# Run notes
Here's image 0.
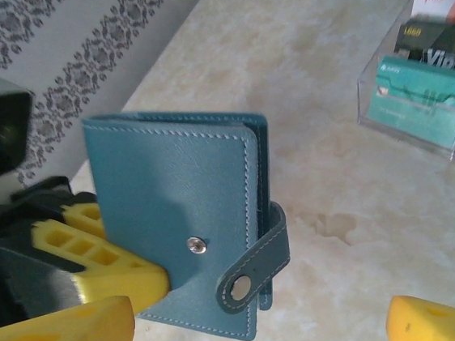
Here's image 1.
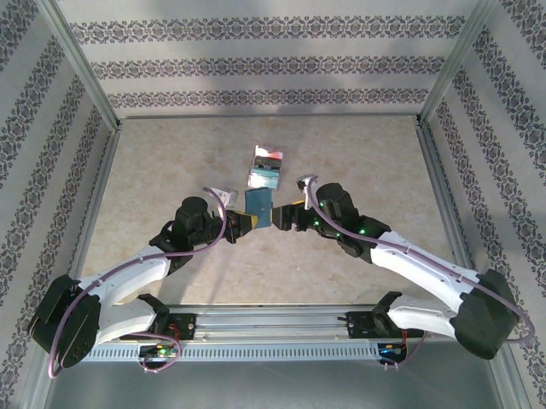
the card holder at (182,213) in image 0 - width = 8.1 centimeters
